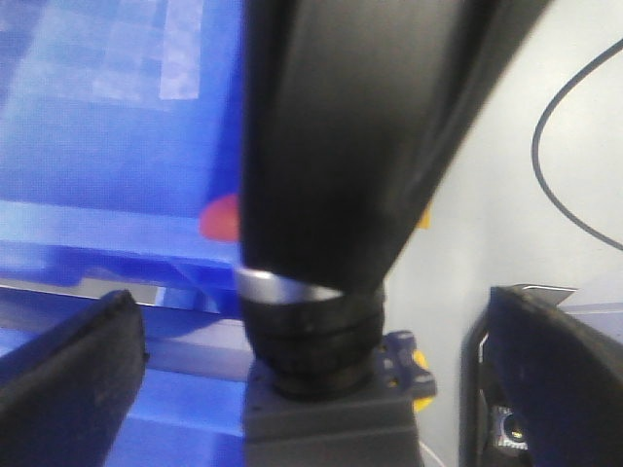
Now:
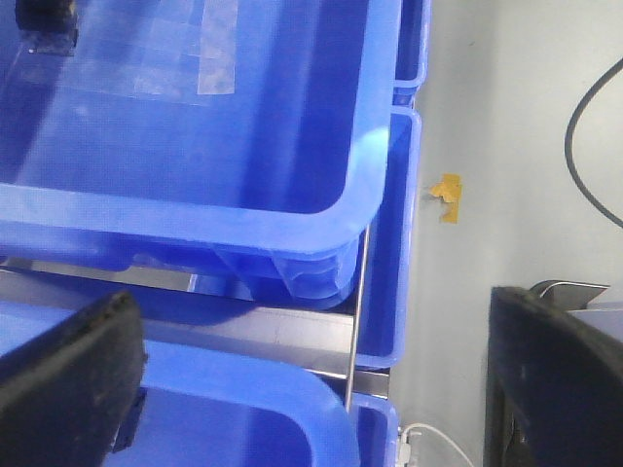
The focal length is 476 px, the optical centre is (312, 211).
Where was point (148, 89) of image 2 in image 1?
[107, 94]
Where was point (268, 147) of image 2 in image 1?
[234, 153]
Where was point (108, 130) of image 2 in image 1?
[64, 136]
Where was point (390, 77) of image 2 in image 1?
moved
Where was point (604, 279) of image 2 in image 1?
[571, 282]
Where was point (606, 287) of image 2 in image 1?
[574, 290]
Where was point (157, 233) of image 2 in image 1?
[105, 246]
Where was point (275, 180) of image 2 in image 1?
hidden
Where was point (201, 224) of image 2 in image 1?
[155, 235]
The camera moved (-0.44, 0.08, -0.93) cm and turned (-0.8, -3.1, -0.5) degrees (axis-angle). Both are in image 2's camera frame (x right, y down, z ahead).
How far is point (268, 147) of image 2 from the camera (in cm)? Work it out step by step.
Same point in image 1: (234, 153)
Lens distortion: small
With the camera's turn undone = (234, 153) rotated by (0.8, 3.1, 0.5) degrees = (261, 146)
Parallax in x = 261 - 268 = -7 px, too small to triangulate
Estimated depth ≈ 37.3 cm
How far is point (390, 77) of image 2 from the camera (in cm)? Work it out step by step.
Same point in image 1: it moved, so can't triangulate
Estimated depth ≈ 20.2 cm
